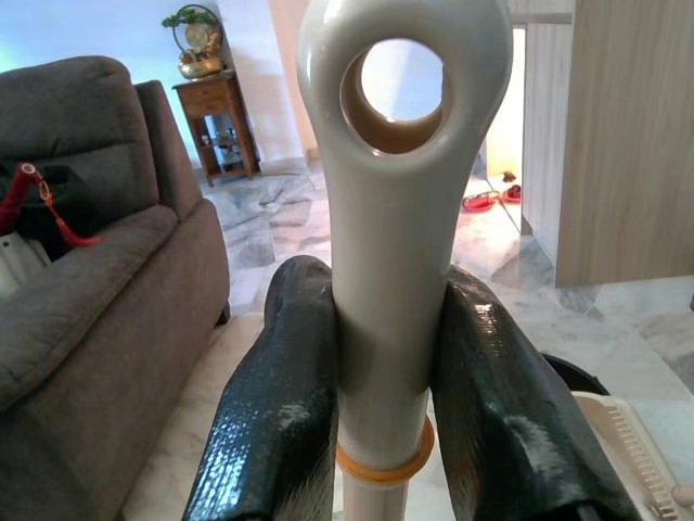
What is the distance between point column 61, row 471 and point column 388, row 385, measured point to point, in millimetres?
That's roughly 1001 mm.
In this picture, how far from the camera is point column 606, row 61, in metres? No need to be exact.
Looks like 1.01 m.
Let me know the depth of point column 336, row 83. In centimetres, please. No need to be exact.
Roughly 6 cm from the viewpoint.
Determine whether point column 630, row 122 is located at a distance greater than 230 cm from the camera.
No
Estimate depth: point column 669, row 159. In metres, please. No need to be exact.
It's about 1.12 m away.
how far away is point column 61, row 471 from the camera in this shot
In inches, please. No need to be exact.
Close to 33 in.
